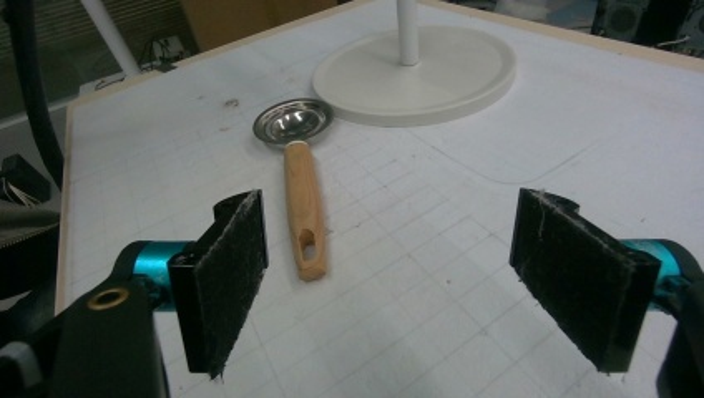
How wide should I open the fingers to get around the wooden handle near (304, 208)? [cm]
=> 2.2 centimetres
